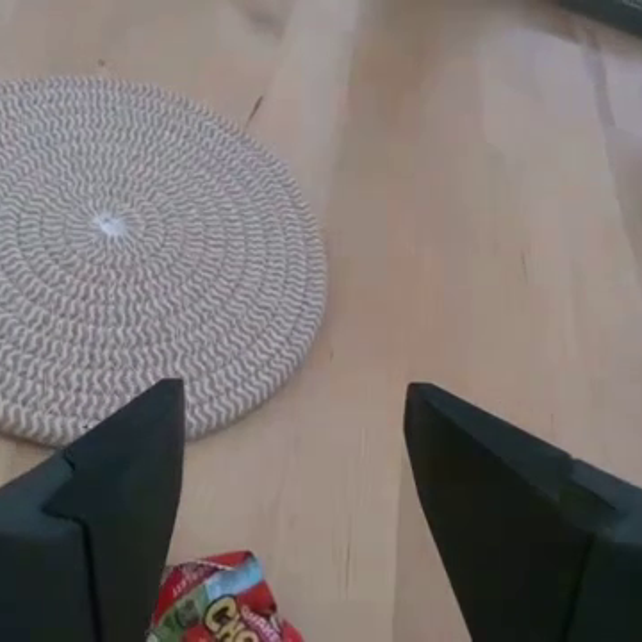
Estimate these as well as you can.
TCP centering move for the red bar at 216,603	left 0.7 inches; down 3.2 inches
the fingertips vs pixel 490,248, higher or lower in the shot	lower
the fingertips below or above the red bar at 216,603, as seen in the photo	above
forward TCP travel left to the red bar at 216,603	1.3 inches
